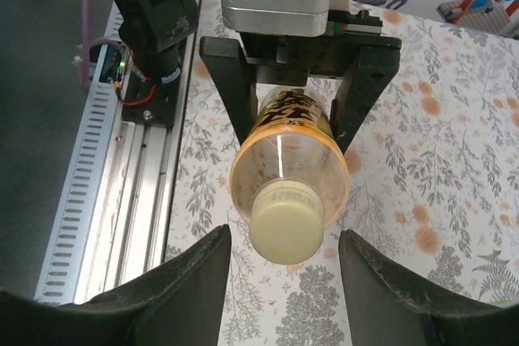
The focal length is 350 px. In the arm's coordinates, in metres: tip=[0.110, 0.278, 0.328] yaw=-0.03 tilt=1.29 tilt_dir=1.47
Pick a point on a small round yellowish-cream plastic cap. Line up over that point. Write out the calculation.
Small round yellowish-cream plastic cap: pixel (287, 215)
Where the gripper would land: (283, 236)
Offset right in the image ~ -0.003 m
Offset up in the image ~ 0.003 m
Image right, in the arm's axes = (cos(yaw), sin(yaw)) = (cos(-0.03), sin(-0.03)) = (1.000, -0.030)
Image up, in the arm's axes = (-sin(yaw), cos(yaw)) = (0.030, 1.000)
Move = offset right * image right + offset up * image up = -0.003 * (1.000, -0.030) + 0.003 * (0.030, 1.000) = (-0.003, 0.003) m
New position = tip + move = (0.110, 0.278) + (-0.003, 0.003) = (0.107, 0.281) m
Length of the move = sqrt((-0.003)**2 + 0.003**2) = 0.004 m
Lined up to begin with (within 0.02 m)? 0.004 < 0.02, so yes
